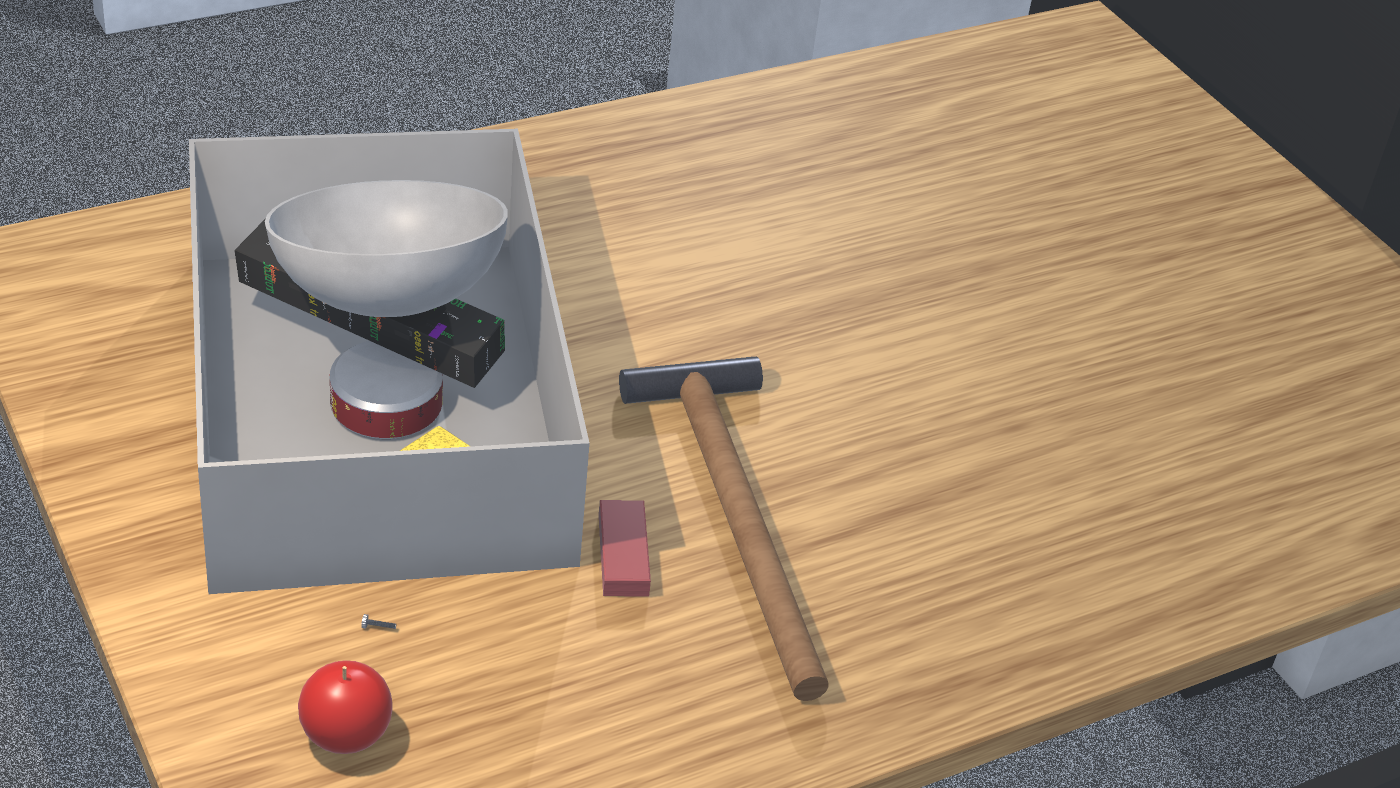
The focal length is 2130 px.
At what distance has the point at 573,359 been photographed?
170.5 centimetres

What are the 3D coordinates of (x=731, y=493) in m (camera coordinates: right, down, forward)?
(0.023, 0.073, 1.569)

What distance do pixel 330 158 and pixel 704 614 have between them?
0.500 m

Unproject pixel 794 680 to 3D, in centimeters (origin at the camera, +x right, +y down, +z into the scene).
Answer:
(6.4, 19.4, 144.3)

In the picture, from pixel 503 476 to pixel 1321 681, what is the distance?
1357 mm

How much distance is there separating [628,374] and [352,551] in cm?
28.6

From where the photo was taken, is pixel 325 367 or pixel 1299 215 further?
pixel 1299 215

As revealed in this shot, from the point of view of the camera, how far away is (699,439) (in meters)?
1.623

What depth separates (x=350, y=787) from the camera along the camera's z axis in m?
1.364

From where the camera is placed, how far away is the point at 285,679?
1.427m

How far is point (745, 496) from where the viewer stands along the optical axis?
156.5 cm

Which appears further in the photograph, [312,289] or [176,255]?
[176,255]

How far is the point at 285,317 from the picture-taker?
1706 millimetres

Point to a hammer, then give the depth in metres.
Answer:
(736, 498), 1.564 metres

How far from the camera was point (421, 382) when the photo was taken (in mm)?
1609

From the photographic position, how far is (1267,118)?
209.7 centimetres

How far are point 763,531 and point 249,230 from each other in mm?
515

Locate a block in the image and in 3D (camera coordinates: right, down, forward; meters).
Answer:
[624, 548], at (-0.054, 0.110, 1.524)

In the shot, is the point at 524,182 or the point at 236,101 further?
the point at 236,101
